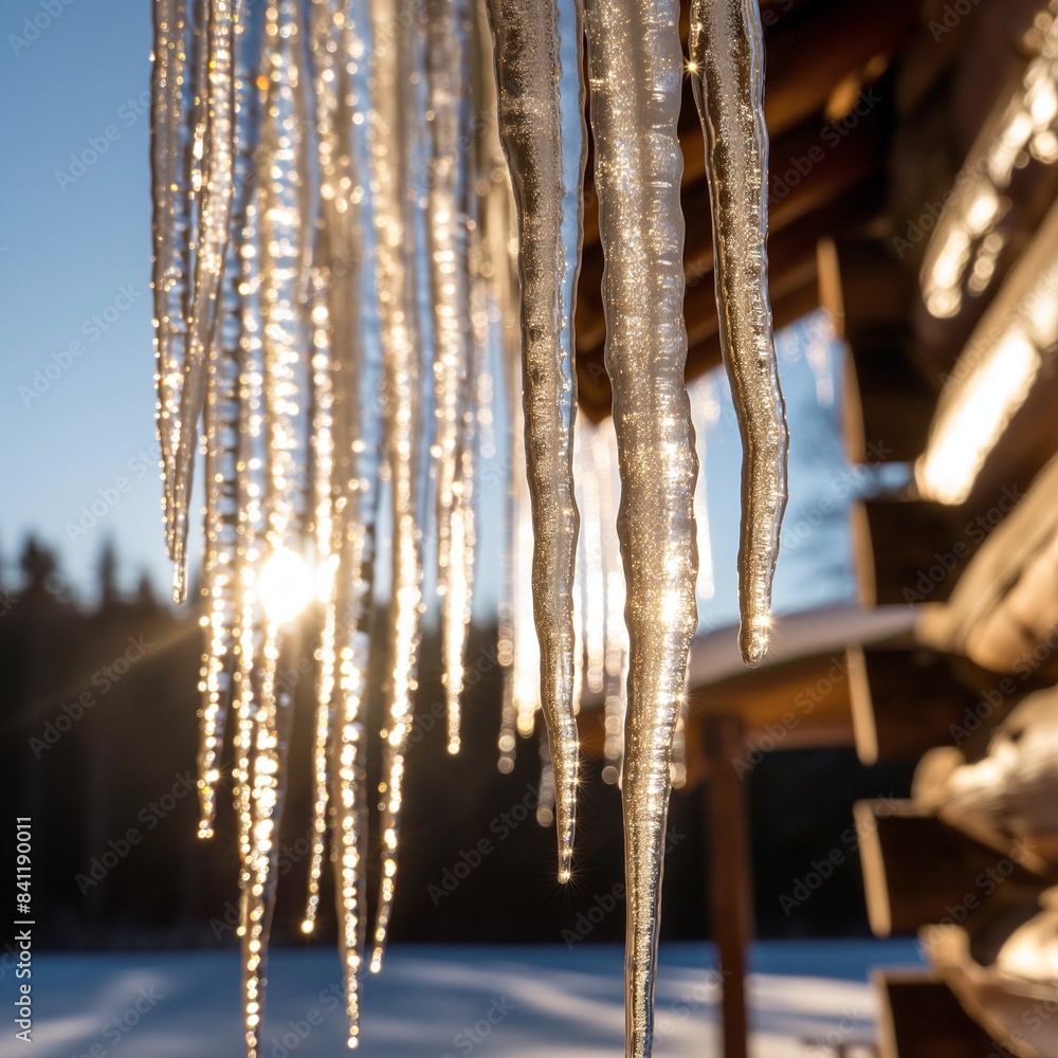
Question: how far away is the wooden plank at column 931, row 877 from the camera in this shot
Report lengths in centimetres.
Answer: 210.1 centimetres

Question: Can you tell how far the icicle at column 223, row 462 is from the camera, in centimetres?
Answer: 110.0 centimetres

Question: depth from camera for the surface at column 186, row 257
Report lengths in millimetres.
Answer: 1045 millimetres

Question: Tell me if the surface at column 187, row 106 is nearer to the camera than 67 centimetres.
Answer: no

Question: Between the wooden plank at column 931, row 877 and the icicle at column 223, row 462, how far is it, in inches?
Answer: 54.4 inches

